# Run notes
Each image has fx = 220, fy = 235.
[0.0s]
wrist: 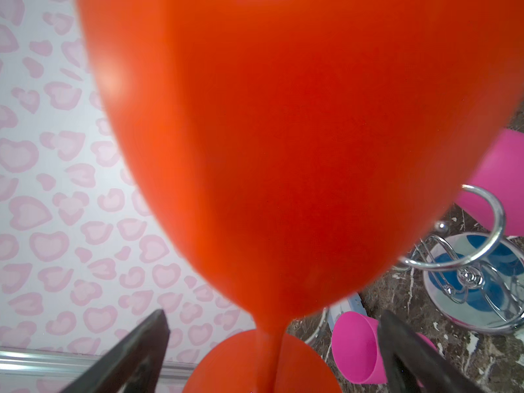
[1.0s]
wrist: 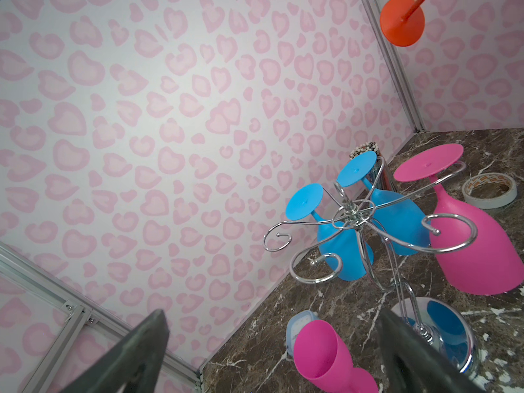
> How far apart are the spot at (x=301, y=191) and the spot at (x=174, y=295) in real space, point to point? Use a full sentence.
The 3D distance between the spot at (x=301, y=191) and the spot at (x=174, y=295) comes to 21.1 in.
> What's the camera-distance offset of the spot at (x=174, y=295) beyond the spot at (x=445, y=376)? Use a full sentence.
Seen from the camera, the spot at (x=174, y=295) lies further off than the spot at (x=445, y=376) by about 24.7 in.
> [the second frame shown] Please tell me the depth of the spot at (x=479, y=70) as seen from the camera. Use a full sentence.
The spot at (x=479, y=70) sits 24.7 in from the camera.
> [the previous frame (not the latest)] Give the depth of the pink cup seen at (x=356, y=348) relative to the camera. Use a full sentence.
The estimated depth of the pink cup seen at (x=356, y=348) from the camera is 13.6 in.
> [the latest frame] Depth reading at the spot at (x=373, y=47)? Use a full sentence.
Seen from the camera, the spot at (x=373, y=47) lies at a depth of 30.1 in.
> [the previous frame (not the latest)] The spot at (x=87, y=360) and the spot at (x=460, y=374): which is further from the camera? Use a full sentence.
Of the spot at (x=87, y=360) and the spot at (x=460, y=374), the one sitting further away is the spot at (x=87, y=360).
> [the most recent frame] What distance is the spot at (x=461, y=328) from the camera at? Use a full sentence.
The estimated depth of the spot at (x=461, y=328) from the camera is 14.3 in.
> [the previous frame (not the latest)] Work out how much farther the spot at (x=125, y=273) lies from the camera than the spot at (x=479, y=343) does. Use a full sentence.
From the viewpoint, the spot at (x=125, y=273) is farther than the spot at (x=479, y=343) by approximately 10.9 in.
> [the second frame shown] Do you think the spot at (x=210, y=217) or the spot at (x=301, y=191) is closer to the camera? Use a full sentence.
For the spot at (x=210, y=217) versus the spot at (x=301, y=191), closer to the camera is the spot at (x=301, y=191).
